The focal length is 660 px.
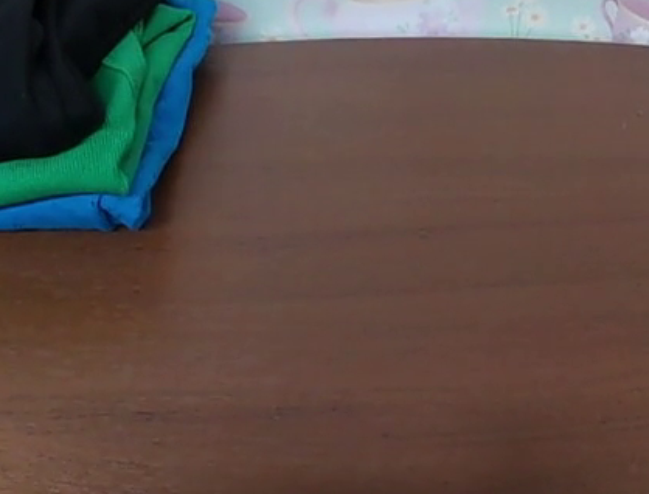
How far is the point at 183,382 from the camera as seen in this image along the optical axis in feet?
0.736

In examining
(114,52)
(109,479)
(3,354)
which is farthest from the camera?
(114,52)

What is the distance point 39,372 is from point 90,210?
7.3cm

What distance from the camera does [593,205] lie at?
0.278m

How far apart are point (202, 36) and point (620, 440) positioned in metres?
0.303

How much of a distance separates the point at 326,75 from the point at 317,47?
3.5 centimetres

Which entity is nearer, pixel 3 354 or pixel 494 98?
pixel 3 354

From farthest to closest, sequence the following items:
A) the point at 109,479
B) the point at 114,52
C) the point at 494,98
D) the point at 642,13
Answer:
the point at 642,13 → the point at 494,98 → the point at 114,52 → the point at 109,479

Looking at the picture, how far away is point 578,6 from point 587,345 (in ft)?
0.947

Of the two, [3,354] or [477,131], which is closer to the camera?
[3,354]

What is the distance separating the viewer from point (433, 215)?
27.8 cm

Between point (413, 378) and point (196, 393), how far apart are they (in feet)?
0.246

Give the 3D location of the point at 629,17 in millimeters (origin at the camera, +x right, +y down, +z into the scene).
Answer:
(221, -163, 414)

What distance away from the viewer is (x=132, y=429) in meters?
0.210

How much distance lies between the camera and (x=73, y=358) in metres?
0.233

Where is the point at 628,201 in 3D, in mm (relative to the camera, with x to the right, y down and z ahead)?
(140, -20, 279)

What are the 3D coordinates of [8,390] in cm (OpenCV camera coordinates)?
(-11.9, 5.5, 22.1)

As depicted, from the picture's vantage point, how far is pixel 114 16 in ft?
0.970

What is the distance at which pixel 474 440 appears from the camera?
0.664ft

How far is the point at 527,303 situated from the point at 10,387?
0.199 meters

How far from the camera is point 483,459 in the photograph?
19.7 cm

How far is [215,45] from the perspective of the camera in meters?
0.402

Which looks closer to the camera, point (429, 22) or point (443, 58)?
point (443, 58)
